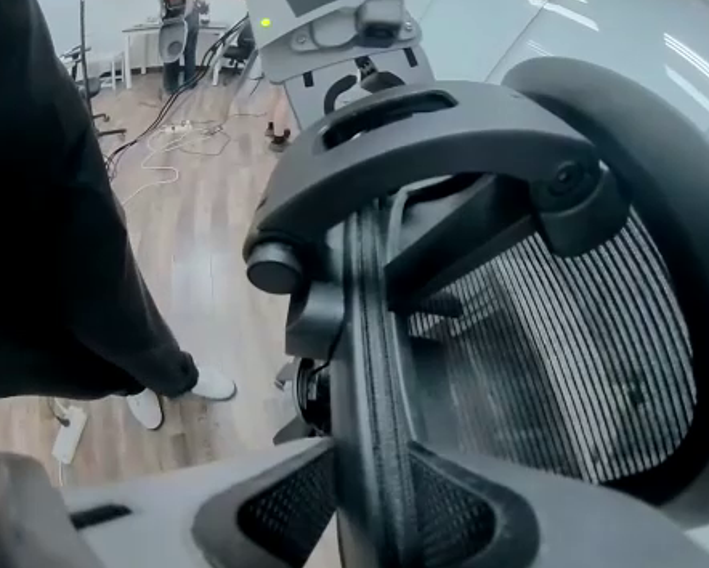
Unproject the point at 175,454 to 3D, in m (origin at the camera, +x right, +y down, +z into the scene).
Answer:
(-0.767, 0.664, 0.741)

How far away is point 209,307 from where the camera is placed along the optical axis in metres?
1.157

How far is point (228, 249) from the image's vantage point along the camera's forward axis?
1392mm

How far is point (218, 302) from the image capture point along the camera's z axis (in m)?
1.188

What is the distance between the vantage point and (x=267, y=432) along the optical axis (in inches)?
35.56

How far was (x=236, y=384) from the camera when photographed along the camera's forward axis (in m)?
0.991

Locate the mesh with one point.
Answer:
(578, 347)

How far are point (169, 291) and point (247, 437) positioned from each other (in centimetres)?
83.9

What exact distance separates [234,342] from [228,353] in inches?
2.47

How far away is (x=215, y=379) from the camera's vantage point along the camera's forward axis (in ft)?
3.195

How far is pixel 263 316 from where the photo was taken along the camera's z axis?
3.979 feet

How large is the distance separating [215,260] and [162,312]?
0.402m

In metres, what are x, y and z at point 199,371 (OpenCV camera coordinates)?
(-0.703, 0.366, 0.958)

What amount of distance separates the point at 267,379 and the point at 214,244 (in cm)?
87.1

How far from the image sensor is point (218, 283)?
1.249m
